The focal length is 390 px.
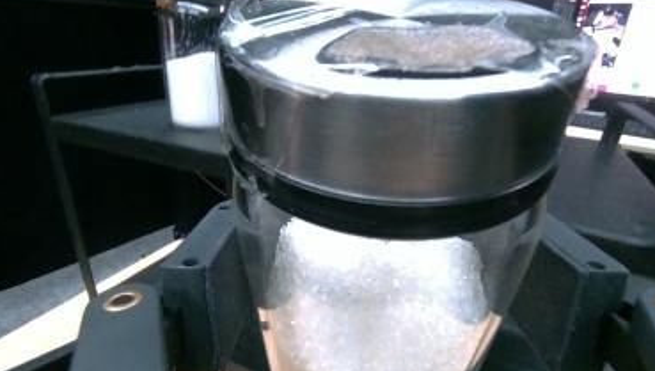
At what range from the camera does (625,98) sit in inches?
62.88

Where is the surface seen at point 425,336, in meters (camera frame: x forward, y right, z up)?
(0.070, 0.018, -0.028)

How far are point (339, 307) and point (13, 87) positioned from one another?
139.8cm

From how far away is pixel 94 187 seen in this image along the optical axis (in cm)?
137.4

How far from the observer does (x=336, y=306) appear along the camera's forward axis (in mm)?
68

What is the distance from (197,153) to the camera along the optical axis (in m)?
0.231

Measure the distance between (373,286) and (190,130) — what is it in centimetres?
23.6

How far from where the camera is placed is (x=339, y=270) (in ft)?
0.211

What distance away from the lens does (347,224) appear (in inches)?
2.30

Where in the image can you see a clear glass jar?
(382, 318)

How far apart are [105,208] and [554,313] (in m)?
1.600

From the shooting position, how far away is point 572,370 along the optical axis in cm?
7.5

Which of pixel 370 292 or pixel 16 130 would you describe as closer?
pixel 370 292

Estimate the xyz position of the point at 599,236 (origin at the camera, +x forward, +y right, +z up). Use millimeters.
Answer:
(153, 111, -21)

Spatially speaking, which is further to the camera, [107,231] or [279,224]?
[107,231]

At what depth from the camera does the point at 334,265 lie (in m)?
0.064

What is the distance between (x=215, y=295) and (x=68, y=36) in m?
1.416

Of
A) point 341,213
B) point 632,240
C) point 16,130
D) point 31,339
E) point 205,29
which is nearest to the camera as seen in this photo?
point 341,213
